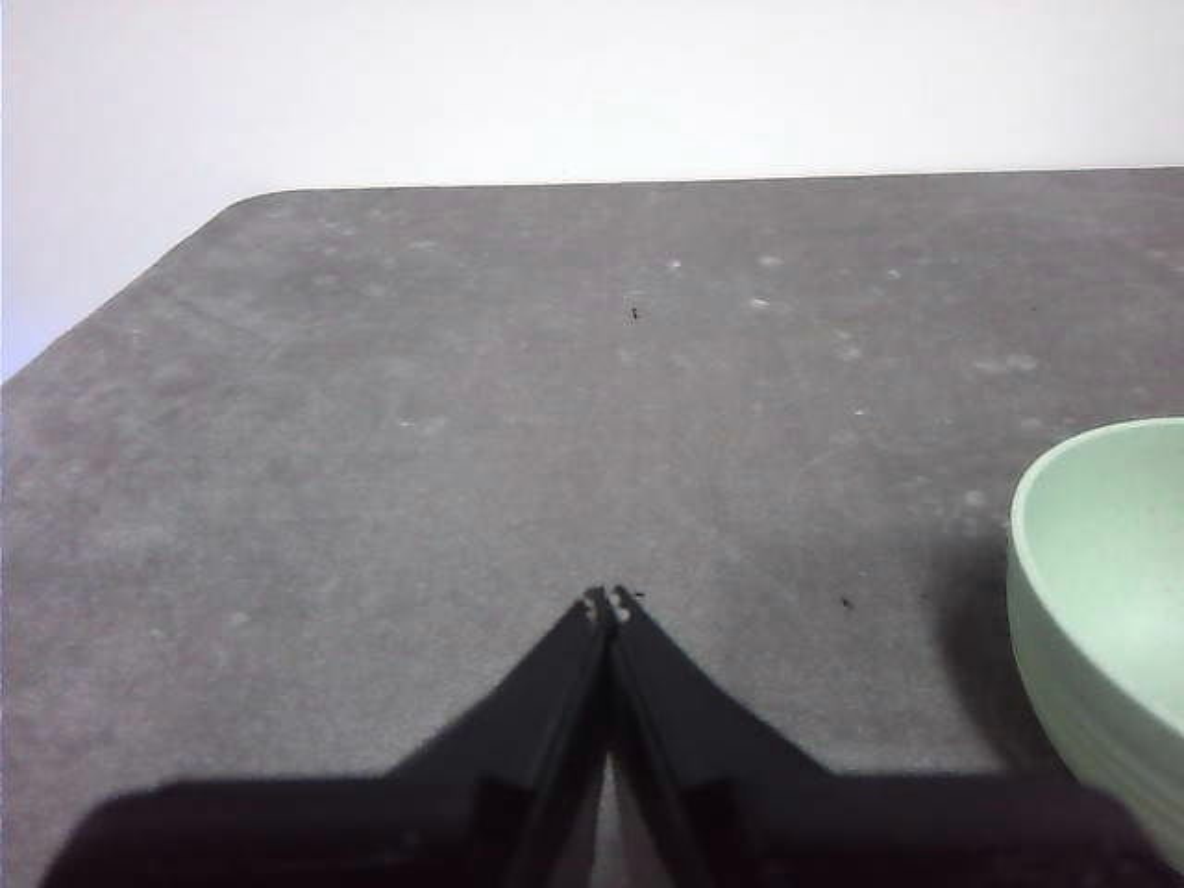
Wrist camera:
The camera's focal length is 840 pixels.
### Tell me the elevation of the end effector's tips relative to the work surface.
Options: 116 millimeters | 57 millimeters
116 millimeters

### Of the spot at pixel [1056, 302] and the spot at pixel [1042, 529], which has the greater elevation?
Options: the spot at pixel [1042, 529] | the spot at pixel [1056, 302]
the spot at pixel [1042, 529]

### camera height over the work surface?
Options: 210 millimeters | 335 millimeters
210 millimeters

